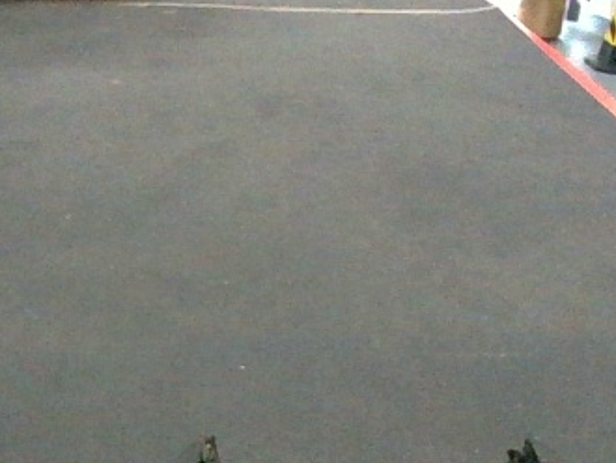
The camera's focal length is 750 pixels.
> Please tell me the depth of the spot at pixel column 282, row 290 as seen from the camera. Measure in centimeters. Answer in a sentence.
The depth of the spot at pixel column 282, row 290 is 58.1 cm.
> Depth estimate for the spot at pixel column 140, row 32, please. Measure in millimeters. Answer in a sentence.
The spot at pixel column 140, row 32 is at a depth of 1315 mm.
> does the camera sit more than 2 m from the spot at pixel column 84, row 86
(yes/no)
no
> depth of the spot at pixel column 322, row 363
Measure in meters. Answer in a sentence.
Looking through the camera, the spot at pixel column 322, row 363 is about 0.497 m away.
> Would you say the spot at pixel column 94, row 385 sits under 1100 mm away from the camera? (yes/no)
yes
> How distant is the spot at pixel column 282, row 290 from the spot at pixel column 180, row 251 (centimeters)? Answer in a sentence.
The distance from the spot at pixel column 180, row 251 to the spot at pixel column 282, row 290 is 10.7 cm.
